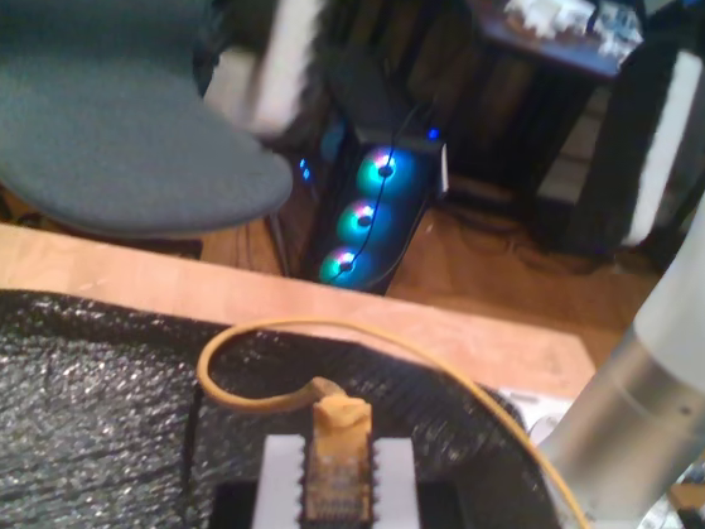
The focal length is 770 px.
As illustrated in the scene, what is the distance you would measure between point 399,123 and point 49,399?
58.29 inches

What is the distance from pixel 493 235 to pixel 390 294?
637 mm

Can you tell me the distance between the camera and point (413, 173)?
1.746m

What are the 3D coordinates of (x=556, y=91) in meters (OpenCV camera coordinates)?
(0.651, -0.550, 2.474)

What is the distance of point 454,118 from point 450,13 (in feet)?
0.876

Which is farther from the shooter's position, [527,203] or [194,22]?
[527,203]

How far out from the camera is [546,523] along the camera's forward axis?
0.497m

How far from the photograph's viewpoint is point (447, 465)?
0.503 m

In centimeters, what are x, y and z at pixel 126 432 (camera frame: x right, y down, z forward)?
(-12.9, 9.6, 44.2)

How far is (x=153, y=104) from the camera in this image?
1.499 meters

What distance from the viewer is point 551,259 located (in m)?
2.621

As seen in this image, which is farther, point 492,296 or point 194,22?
point 492,296

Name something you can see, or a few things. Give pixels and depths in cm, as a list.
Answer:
- grey-blue chair (101,97): 145.1 cm
- computer tower (371,211): 179.3 cm

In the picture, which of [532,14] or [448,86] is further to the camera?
[448,86]

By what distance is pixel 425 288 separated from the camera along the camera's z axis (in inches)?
87.01

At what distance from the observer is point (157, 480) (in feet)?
1.386

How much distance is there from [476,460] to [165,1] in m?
1.256

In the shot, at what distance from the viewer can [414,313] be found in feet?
2.496
